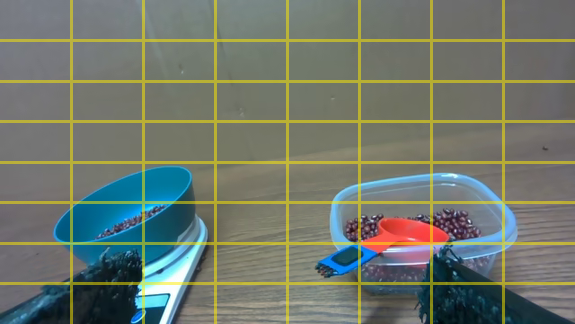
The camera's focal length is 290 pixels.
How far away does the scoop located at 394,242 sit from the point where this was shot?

25.7 centimeters

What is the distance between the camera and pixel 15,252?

51.3 centimeters

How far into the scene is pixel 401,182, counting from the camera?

33.4 centimeters

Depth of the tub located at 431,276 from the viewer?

9.1 centimeters

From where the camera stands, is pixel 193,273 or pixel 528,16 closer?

pixel 193,273

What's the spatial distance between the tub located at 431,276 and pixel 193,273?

34.3 centimeters

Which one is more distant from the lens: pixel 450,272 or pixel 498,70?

pixel 498,70

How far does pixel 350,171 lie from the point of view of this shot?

52.8 centimeters

